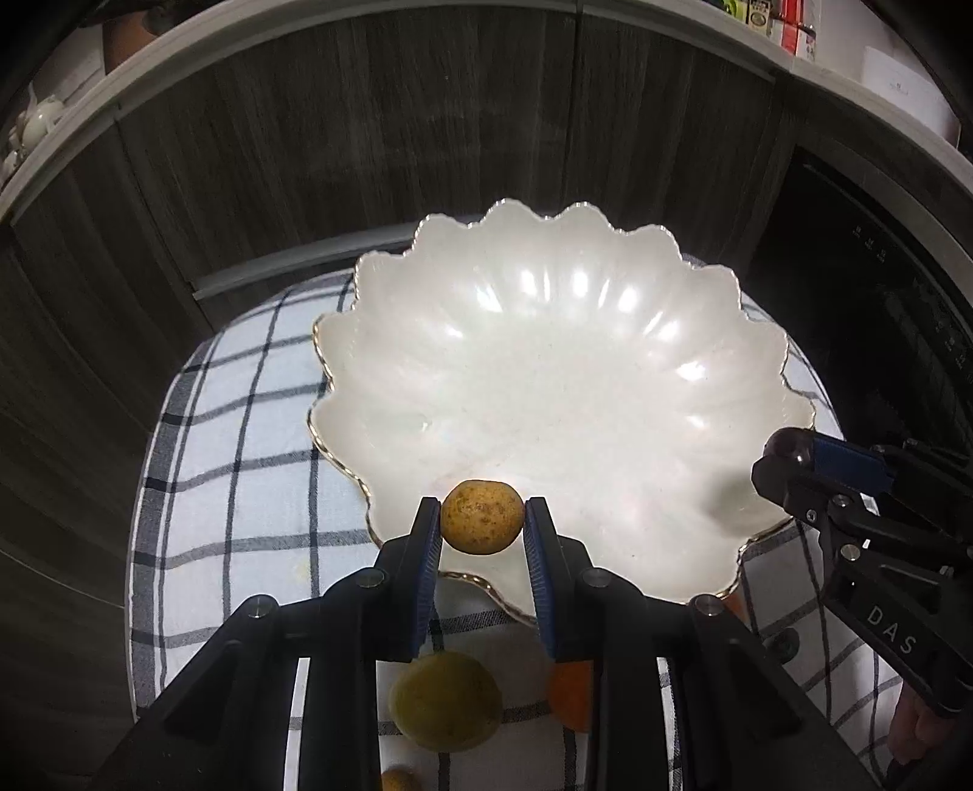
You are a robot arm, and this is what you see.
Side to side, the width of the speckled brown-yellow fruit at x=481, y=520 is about 0.026 m.
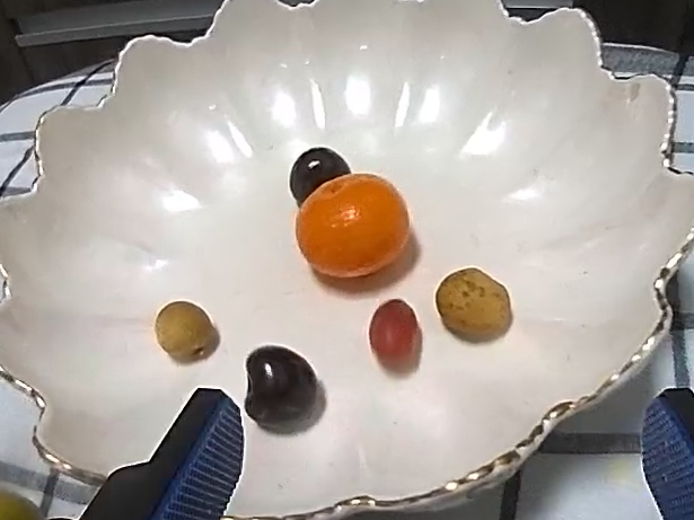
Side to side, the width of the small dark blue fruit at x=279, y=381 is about 0.026 m.
